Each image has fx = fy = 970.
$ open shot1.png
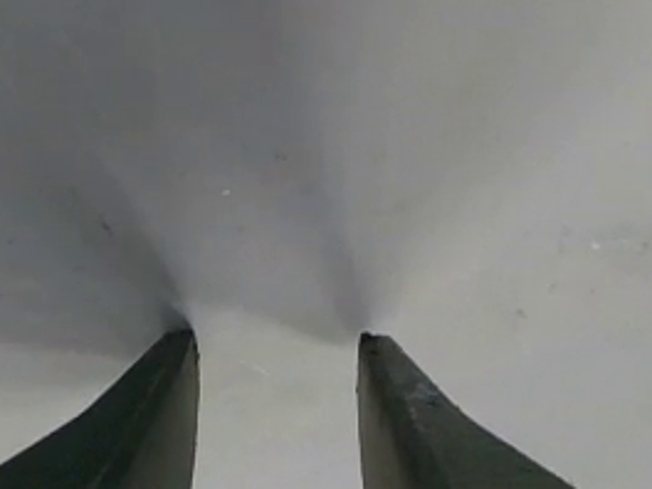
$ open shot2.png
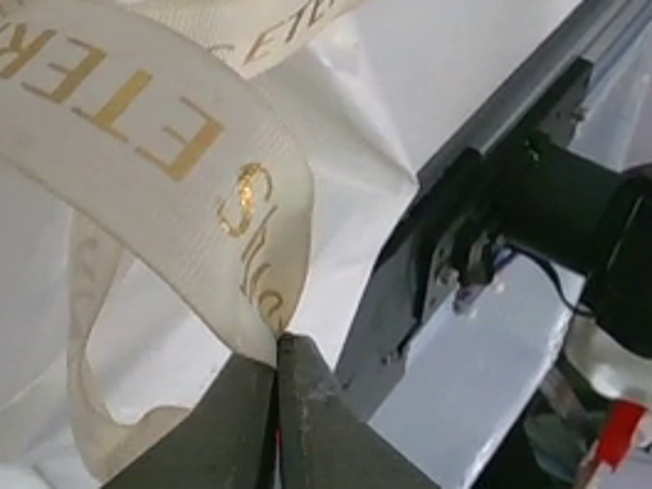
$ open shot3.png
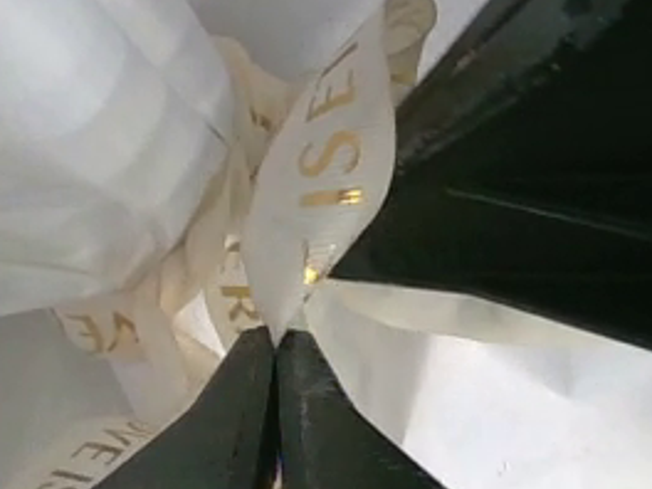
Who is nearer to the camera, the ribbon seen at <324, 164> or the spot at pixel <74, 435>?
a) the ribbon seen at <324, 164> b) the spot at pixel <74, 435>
a
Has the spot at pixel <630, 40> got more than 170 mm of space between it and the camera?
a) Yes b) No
b
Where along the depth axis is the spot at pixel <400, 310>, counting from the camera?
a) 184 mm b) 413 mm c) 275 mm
a
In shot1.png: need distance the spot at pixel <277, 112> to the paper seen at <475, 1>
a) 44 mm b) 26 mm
b
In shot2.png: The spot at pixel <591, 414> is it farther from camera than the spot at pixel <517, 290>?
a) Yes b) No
a
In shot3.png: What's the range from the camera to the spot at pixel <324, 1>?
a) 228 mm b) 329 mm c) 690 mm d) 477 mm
a
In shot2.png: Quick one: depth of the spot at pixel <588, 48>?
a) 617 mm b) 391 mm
a
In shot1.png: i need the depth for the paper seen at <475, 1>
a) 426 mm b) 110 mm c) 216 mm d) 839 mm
b
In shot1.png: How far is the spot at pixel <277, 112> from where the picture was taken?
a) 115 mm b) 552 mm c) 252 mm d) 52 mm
a
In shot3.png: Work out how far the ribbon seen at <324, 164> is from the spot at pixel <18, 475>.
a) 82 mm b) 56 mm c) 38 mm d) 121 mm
d
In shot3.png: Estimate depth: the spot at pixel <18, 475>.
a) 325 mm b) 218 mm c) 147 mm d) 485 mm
b
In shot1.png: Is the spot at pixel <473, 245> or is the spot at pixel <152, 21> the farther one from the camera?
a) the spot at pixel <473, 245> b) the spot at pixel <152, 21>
a
